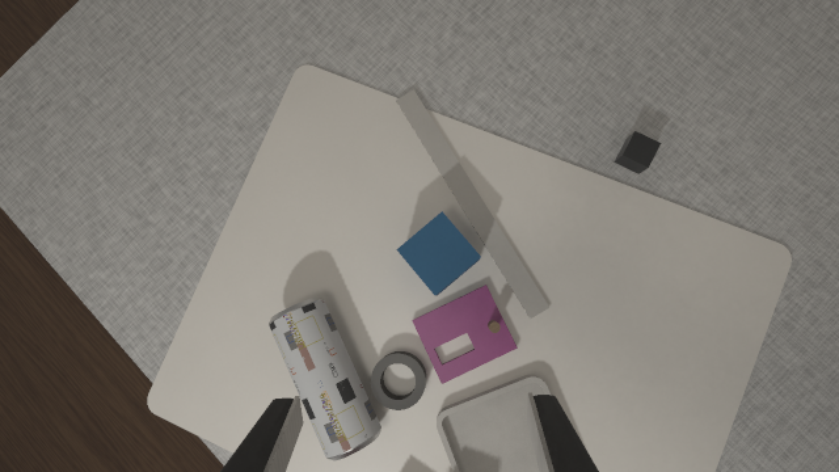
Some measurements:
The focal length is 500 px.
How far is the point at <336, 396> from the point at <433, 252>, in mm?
roughly 146 mm

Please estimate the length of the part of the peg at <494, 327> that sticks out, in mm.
roughly 26 mm

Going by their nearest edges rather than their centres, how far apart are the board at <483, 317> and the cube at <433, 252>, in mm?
roughly 11 mm

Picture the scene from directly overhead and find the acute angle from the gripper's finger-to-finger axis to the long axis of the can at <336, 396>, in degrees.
roughly 65 deg

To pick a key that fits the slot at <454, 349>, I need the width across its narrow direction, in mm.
roughly 17 mm

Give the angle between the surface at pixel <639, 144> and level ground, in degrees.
roughly 1 deg

